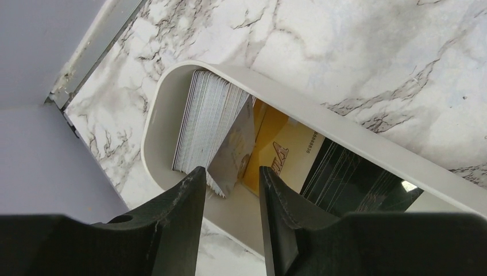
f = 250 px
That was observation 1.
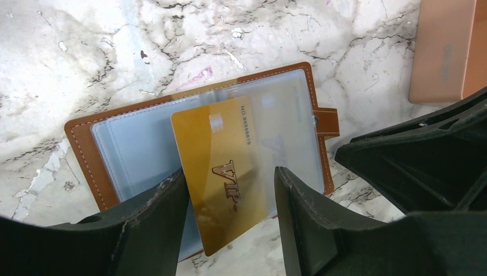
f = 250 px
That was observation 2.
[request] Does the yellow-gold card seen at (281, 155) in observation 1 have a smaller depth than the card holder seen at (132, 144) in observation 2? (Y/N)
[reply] N
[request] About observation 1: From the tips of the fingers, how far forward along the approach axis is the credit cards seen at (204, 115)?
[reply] ~0.05 meters
